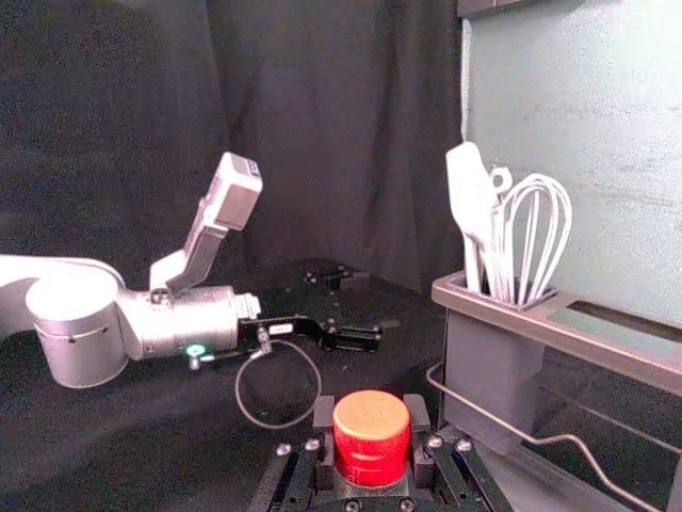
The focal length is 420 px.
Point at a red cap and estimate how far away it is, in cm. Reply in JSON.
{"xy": [370, 435], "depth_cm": 11.4}
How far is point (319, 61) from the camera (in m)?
0.776
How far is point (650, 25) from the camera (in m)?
0.621
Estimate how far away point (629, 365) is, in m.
0.216
